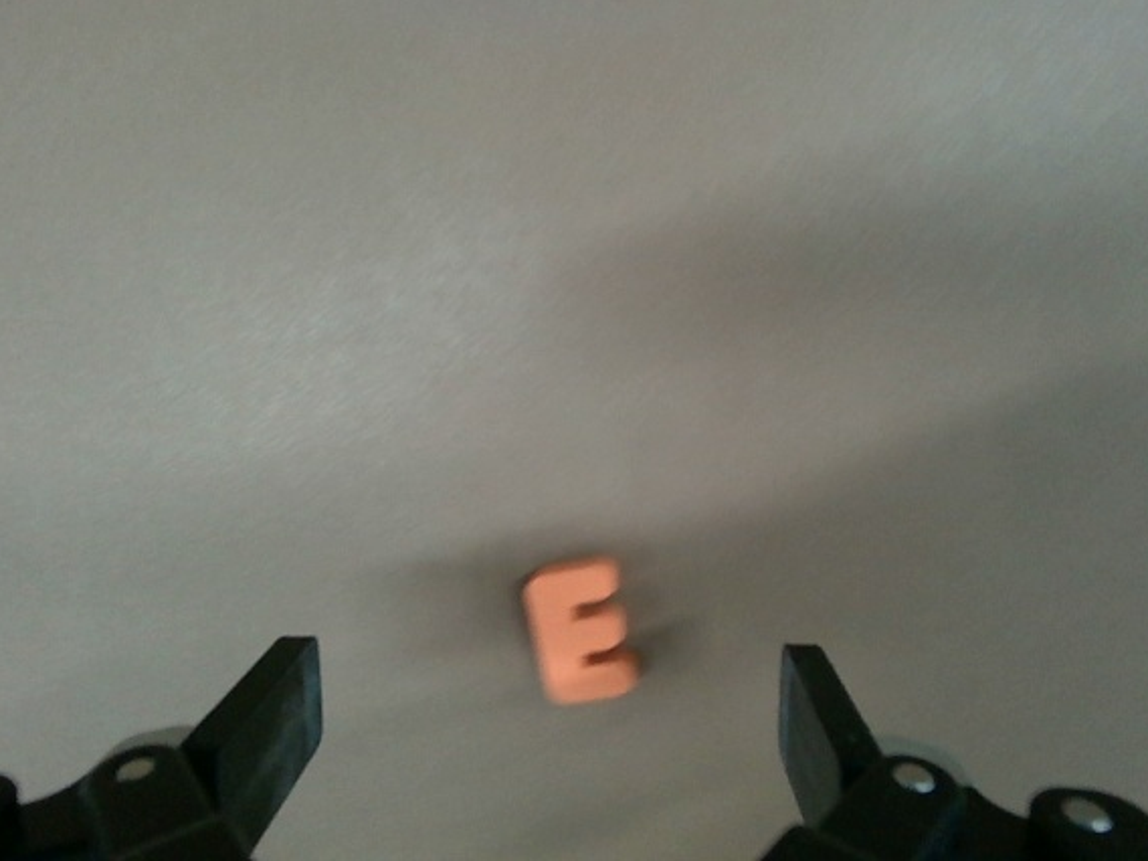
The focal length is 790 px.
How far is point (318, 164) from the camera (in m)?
0.181
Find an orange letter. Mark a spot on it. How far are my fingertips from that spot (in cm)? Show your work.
Where the fingertips would meet: pixel (551, 680), depth ≈ 16.4 cm
Orange letter: pixel (587, 663), depth ≈ 18.3 cm
Forward = object depth - fingertip depth = 18.3 - 16.4 = 1.9 cm
Right of the fingertips ≈ 0.7 cm
Down from the fingertips ≈ 0.3 cm
Straight-line distance = √(forward² + right² + down²) = √(1.9² + 0.7² + 0.3²) = 2.0 cm
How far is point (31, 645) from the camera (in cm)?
19.7
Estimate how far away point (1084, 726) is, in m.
0.185
